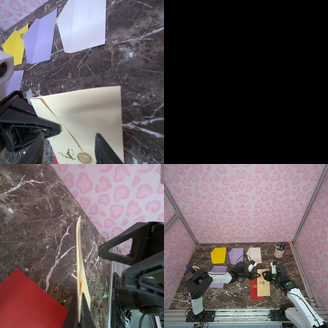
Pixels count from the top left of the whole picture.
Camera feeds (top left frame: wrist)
Operator: Which horizontal and vertical shift centers the end effector on the round gold seal @ <84, 158>, in cm?
Robot: Shift it 2.3 centimetres to the right and 7.3 centimetres down.
